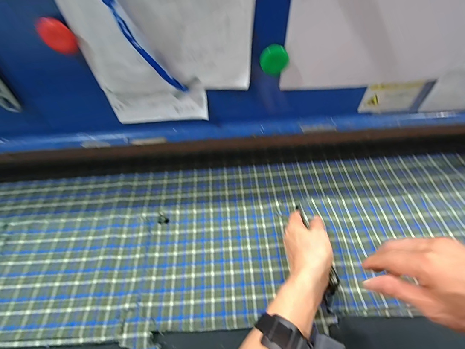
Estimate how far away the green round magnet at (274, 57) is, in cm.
34.4
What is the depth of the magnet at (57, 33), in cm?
30.1
